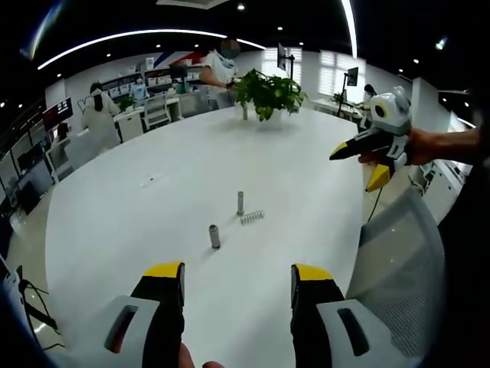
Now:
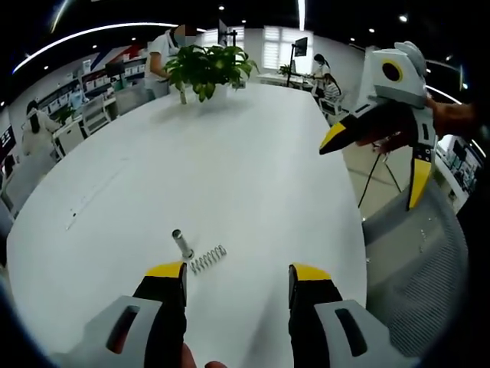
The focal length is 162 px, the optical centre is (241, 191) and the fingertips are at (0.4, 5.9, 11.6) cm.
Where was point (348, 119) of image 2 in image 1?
[351, 141]
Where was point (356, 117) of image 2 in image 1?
[355, 140]
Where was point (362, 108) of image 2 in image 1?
[363, 134]
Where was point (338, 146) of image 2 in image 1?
[341, 156]
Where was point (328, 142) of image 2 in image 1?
[334, 153]
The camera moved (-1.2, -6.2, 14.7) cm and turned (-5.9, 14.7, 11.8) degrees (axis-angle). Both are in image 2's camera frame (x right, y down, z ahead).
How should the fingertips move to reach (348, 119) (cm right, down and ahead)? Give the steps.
Same point in image 1: (351, 141)
Lens distortion: noticeable, but triangulation still works here
With the camera's turn undone = (351, 141) rotated by (5.9, -14.7, -11.8) degrees = (289, 113)
Shift in x = 289 - 348 = -59 px
Pixels from centre = 289 - 241 = 48 px
Depth = (focal length × move right - pixels from centre × move ahead) / shift = (162 × (-1.2) - 48 × 14.7) / (-59) = (-194.4 - 705.6) / (-59) = -900 / (-59) = 15.3 cm
Right of the camera ≈ 13.3 cm
Down from the camera ≈ -8.9 cm
Offset = (right, down, depth) - fingertips = (13.3, -8.9, 15.3) - (0.4, 5.9, 11.6) = (12.9, -14.8, 3.7) cm
Would closing now pinch that exact spot? no
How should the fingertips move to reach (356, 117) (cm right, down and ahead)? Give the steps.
Same point in image 1: (355, 140)
Lens distortion: noticeable, but triangulation still works here
With the camera's turn undone = (355, 140) rotated by (5.9, -14.7, -11.8) degrees = (292, 112)
Shift in x = 292 - 356 = -64 px
Pixels from centre = 292 - 241 = 51 px
Depth = (focal length × move right - pixels from centre × move ahead) / shift = (162 × (-1.2) - 51 × 14.7) / (-64) = (-194.4 - 749.7) / (-64) = -944.1 / (-64) = 14.8 cm
Right of the camera ≈ 14.3 cm
Down from the camera ≈ -9.1 cm
Offset = (right, down, depth) - fingertips = (14.3, -9.1, 14.8) - (0.4, 5.9, 11.6) = (13.9, -15.0, 3.2) cm
Would closing now pinch that exact spot? no
